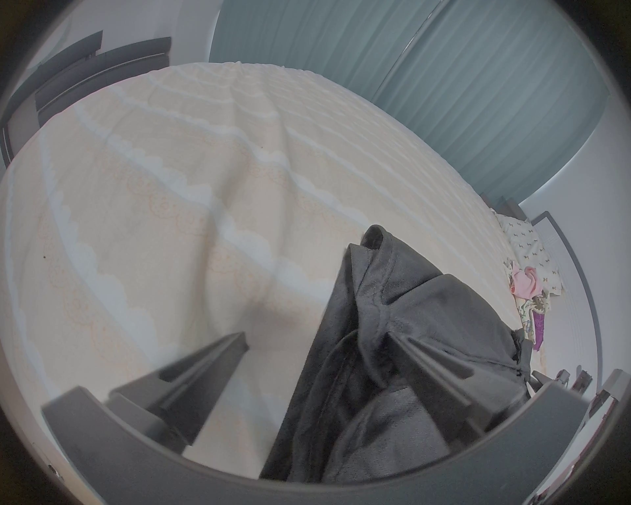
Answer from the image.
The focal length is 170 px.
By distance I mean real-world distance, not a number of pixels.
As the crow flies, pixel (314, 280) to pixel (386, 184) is 18 centimetres.
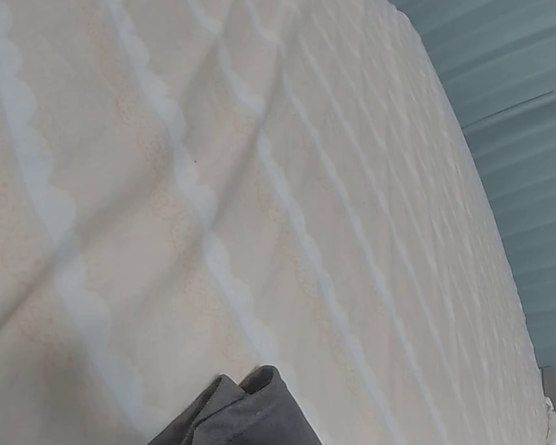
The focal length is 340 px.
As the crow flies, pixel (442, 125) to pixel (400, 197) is 50 centimetres.
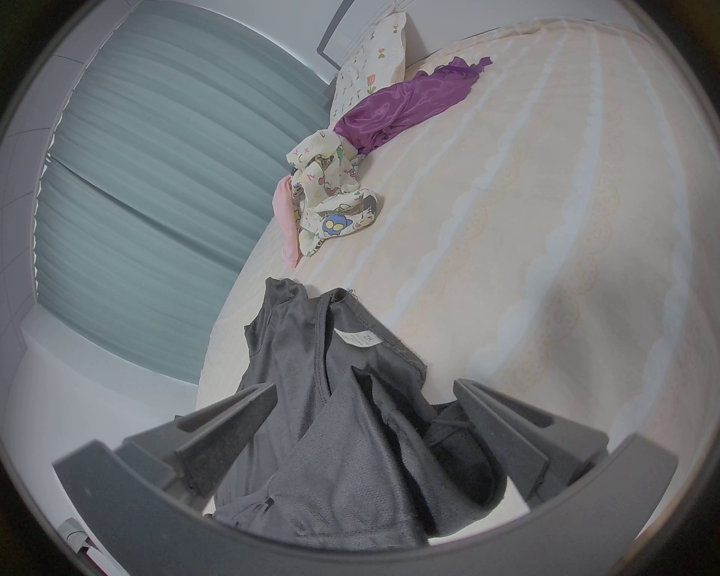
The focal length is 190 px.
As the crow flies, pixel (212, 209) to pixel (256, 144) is 59 centimetres.
